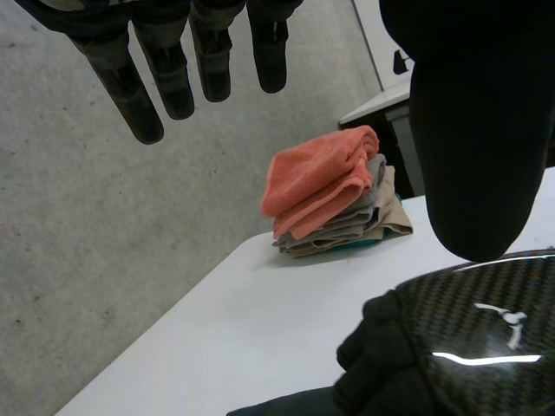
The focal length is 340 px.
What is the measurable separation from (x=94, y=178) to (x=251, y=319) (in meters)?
0.405

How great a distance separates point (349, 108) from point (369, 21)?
2.741 feet

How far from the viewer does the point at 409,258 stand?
498 millimetres

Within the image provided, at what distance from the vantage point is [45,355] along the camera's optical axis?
20.74 inches

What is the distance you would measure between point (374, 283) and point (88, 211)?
20.41 inches

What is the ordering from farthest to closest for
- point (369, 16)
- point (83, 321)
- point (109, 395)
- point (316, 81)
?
point (369, 16), point (316, 81), point (83, 321), point (109, 395)

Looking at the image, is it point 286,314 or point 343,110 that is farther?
point 343,110

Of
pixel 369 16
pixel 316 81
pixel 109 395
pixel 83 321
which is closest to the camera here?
pixel 109 395

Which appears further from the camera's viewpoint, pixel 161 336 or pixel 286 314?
pixel 161 336

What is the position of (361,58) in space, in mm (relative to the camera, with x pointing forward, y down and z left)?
(2330, -1050, -569)

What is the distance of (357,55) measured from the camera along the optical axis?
2.265 meters

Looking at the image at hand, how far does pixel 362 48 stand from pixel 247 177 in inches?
71.80

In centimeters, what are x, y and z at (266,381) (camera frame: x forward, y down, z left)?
(38.6, 19.5, 1.3)

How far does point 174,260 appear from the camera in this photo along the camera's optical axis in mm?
760

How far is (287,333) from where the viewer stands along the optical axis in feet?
1.499

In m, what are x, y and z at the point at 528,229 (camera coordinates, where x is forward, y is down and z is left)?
(0.440, 0.024, -0.326)

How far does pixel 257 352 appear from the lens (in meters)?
0.447

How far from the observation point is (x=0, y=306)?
49.5 centimetres

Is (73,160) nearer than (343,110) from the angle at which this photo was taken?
Yes

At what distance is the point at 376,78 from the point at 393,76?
0.507 feet

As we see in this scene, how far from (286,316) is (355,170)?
0.790 feet

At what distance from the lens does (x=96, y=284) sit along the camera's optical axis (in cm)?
61.1

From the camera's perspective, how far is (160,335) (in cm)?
61.7
